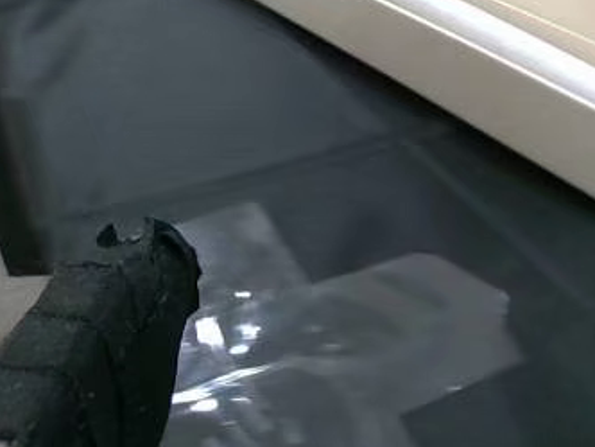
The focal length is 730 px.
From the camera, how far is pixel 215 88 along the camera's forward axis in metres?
0.347

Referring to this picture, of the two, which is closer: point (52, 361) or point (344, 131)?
point (52, 361)

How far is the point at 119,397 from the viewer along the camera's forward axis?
0.079 meters

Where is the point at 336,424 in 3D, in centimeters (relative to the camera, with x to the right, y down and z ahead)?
(1.1, 5.4, 20.1)

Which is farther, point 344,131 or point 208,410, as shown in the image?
point 344,131

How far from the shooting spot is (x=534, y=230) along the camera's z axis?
0.266 metres

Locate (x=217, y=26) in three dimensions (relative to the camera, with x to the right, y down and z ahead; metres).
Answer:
(-0.044, -0.110, 0.403)

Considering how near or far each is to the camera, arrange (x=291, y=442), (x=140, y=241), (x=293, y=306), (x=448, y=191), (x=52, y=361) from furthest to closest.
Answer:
(x=448, y=191)
(x=293, y=306)
(x=291, y=442)
(x=140, y=241)
(x=52, y=361)

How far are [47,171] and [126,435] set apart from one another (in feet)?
0.765

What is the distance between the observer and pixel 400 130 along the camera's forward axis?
1.048 feet

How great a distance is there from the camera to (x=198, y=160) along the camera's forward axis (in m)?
0.302

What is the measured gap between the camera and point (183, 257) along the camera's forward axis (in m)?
0.102

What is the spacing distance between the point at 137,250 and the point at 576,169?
21.8 cm

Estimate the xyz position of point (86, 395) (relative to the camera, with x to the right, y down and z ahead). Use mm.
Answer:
(-20, 16, 72)

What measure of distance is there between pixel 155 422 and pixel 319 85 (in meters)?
0.279

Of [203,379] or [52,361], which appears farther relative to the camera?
[203,379]

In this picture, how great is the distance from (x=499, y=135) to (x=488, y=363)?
11.7 centimetres

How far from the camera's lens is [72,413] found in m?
0.070

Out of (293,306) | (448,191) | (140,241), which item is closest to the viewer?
(140,241)

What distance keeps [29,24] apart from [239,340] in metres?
0.260

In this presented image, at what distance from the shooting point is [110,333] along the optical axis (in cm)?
7.8

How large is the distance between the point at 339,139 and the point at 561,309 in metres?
0.125

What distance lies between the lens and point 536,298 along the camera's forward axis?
0.780ft
